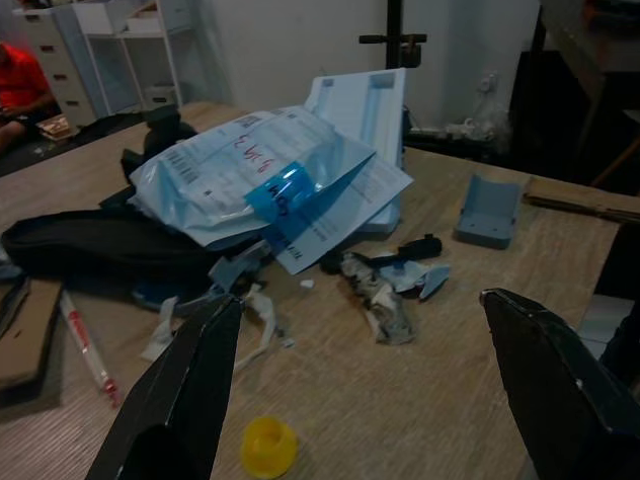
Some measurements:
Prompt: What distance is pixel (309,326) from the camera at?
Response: Roughly 11.8in.

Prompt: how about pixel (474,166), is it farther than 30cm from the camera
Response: yes

